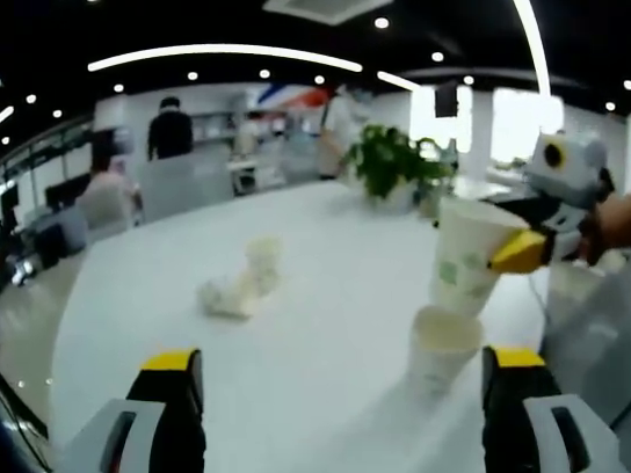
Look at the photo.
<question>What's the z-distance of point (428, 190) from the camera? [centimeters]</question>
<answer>77.5 cm</answer>
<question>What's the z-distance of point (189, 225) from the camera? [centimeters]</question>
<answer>81.2 cm</answer>
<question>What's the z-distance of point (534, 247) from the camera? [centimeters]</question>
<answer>11.6 cm</answer>
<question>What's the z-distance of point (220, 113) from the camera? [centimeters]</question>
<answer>434.3 cm</answer>
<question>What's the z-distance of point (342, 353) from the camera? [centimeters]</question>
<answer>29.5 cm</answer>
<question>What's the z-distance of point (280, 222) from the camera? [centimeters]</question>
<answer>78.5 cm</answer>
